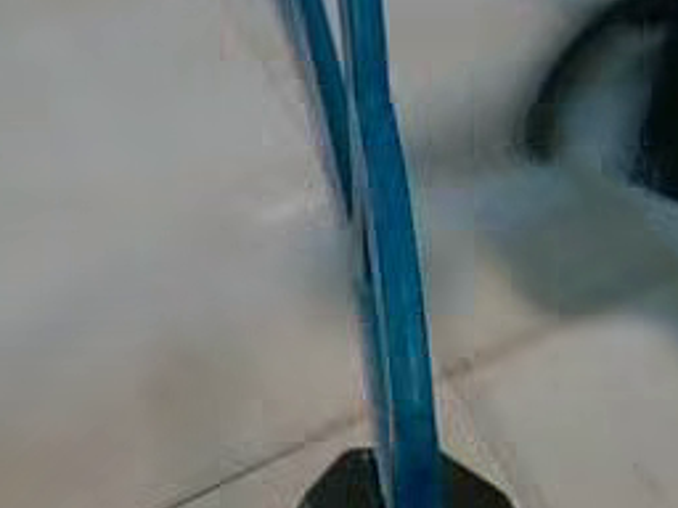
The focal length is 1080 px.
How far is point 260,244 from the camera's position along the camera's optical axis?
81.3 centimetres

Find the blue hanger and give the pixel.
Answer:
(358, 120)

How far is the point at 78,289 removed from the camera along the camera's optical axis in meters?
0.818

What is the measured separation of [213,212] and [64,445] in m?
0.208

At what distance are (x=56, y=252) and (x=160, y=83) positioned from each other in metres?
0.164

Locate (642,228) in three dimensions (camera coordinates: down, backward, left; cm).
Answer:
(-1.7, -80.0, -22.1)

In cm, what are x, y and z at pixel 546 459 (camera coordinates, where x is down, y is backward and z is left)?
(13.8, -71.9, -13.9)

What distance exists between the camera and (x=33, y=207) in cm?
85.4

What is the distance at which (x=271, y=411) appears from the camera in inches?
29.76

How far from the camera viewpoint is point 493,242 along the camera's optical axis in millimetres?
804

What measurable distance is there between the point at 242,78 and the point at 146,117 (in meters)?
0.083

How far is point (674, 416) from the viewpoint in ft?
2.376

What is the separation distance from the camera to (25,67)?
36.09 inches

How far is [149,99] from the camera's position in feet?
2.890
